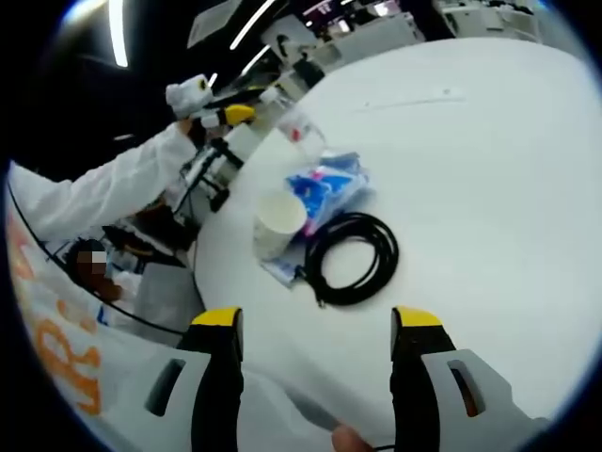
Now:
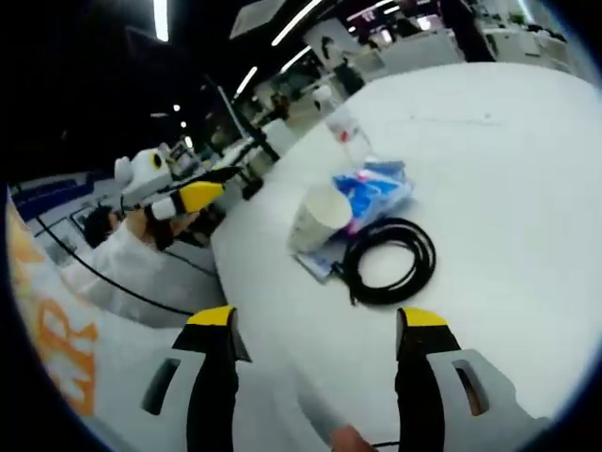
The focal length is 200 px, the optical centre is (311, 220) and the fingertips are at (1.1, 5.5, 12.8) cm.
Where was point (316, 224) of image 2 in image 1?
[269, 232]
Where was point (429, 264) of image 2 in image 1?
[391, 256]
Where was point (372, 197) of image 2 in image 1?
[325, 195]
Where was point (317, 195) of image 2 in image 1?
[268, 203]
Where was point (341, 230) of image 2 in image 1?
[299, 233]
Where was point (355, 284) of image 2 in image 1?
[319, 286]
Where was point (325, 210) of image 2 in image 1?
[278, 217]
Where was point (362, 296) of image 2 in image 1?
[328, 297]
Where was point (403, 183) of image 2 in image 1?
[357, 175]
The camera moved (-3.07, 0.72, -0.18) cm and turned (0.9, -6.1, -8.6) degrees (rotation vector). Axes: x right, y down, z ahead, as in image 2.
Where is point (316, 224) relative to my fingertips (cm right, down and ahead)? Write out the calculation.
In image 1: (269, 232)
Lens distortion: small
Without the rotation = (269, 232) rotated by (-0.9, 6.1, 8.6) degrees = (289, 230)
Disparity in x = 289 - 316 = -27 px
Pixels from centre = 289 - 311 = -22 px
Depth = (focal length * move right - pixels from centre * move ahead) / disparity = (200 * (-3.07) - (-22) * (-0.18)) / (-27) = (-614 - 3.96) / (-27) = -617.96 / (-27) = 22.9 cm
Right of the camera = (x - centre x) * depth / focal length = (316 - 311) * 22.9 / 200 = 0.6 cm
Down from the camera = (y - centre y) * depth / focal length = (224 - 220) * 22.9 / 200 = 0.5 cm
From the fingertips = (right, down, depth) - fingertips = (0.6, 0.5, 22.9) - (1.1, 5.5, 12.8) = (-0.5, -5.0, 10.1) cm
Would the fingertips close on that exact spot? no
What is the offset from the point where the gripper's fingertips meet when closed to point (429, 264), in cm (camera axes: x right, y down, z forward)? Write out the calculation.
In image 1: (391, 256)
Lens distortion: too large to triangulate
Depth ≈ 18.2 cm
Right of the camera ≈ 12.5 cm
Down from the camera ≈ 4.6 cm
From the fingertips = (right, down, depth) - fingertips = (12.5, 4.6, 18.2) - (1.1, 5.5, 12.8) = (11.4, -0.9, 5.4) cm
Would the fingertips close on that exact spot? no
